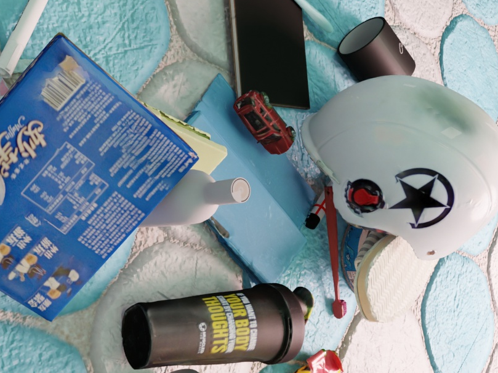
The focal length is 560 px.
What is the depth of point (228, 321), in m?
0.59
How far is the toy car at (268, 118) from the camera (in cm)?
69.9
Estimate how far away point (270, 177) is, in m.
0.68
